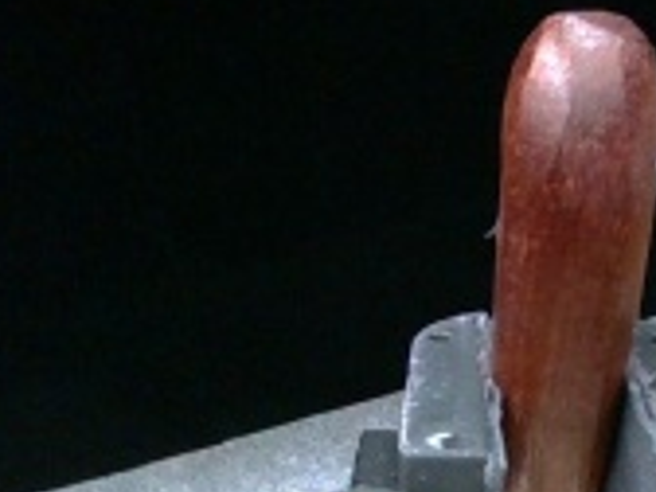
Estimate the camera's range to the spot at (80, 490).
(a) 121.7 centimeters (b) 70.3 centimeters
a
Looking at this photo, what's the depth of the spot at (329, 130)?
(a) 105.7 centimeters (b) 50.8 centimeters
a
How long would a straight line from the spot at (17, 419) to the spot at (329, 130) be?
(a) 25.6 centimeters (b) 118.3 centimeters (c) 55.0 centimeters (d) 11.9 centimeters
c
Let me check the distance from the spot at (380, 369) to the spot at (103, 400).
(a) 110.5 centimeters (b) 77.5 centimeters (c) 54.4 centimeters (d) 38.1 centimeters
d
